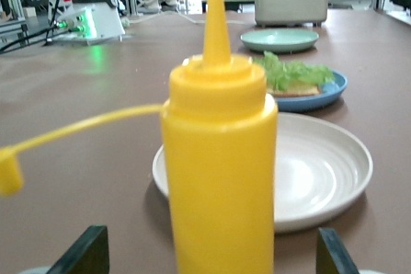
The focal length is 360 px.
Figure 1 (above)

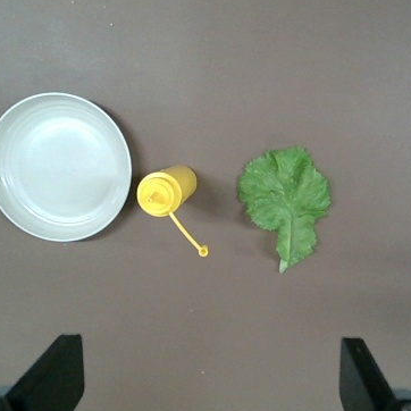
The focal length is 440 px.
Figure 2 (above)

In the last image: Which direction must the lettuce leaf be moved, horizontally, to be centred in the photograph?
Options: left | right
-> left
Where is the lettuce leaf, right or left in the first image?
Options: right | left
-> right
